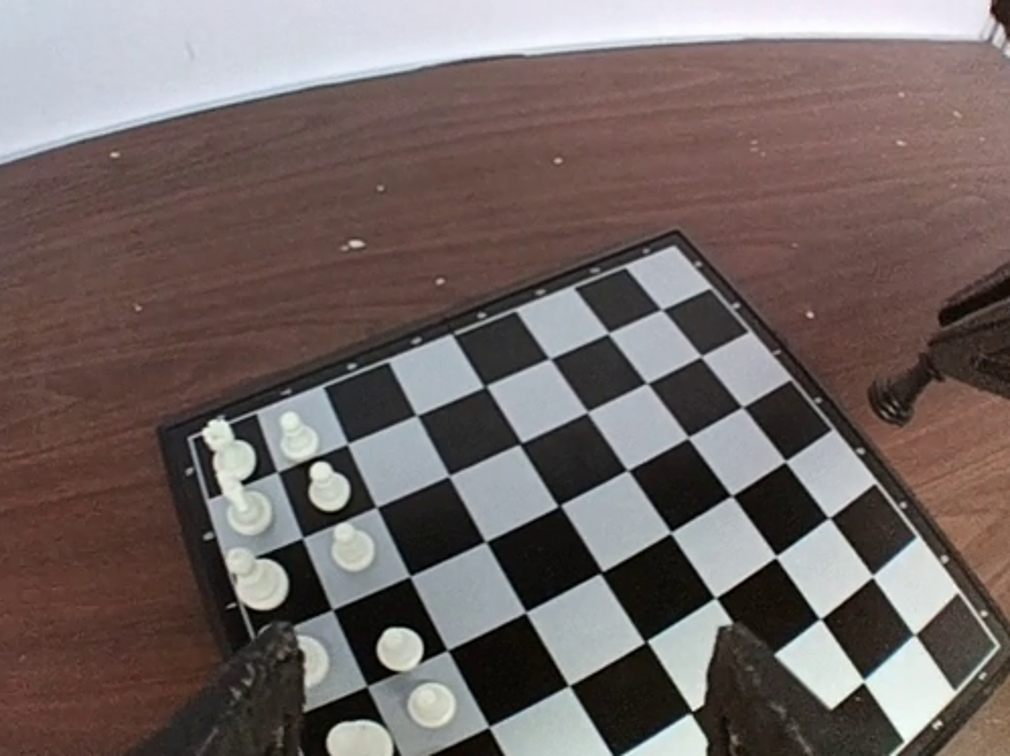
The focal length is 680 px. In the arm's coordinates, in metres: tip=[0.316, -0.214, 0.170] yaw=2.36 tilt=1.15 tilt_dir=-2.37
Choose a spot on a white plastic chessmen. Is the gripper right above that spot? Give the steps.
White plastic chessmen: at (357, 744)
Where the gripper would land: (491, 746)
Error right in the image ~ -0.045 m
Error up in the image ~ -0.003 m
Image right, in the arm's axes = (cos(yaw), sin(yaw)) = (cos(2.36), sin(2.36)) = (-0.710, 0.704)
Image up, in the arm's axes = (-sin(yaw), cos(yaw)) = (-0.704, -0.710)
Move = error right * image right + error up * image up = -0.045 * (-0.710, 0.704) + (-0.003) * (-0.704, -0.710) = (0.034, -0.030) m
Goal = tip + move = (0.316, -0.214) + (0.034, -0.030) = (0.350, -0.244) m
Distance to move = sqrt(0.034**2 + (-0.030)**2) = 0.045 m
Lined up (within 0.02 m)? 0.045 >= 0.02, so no
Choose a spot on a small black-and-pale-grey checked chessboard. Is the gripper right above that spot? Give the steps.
Small black-and-pale-grey checked chessboard: at (597, 471)
Where the gripper would land: (491, 746)
Error right in the image ~ 0.040 m
Error up in the image ~ 0.109 m
Image right, in the arm's axes = (cos(yaw), sin(yaw)) = (cos(2.36), sin(2.36)) = (-0.710, 0.704)
Image up, in the arm's axes = (-sin(yaw), cos(yaw)) = (-0.704, -0.710)
Move = error right * image right + error up * image up = 0.040 * (-0.710, 0.704) + 0.109 * (-0.704, -0.710) = (-0.105, -0.049) m
Goal = tip + move = (0.316, -0.214) + (-0.105, -0.049) = (0.211, -0.263) m
Distance to move = sqrt((-0.105)**2 + (-0.049)**2) = 0.116 m
Lined up (within 0.02 m)? 0.116 >= 0.02, so no
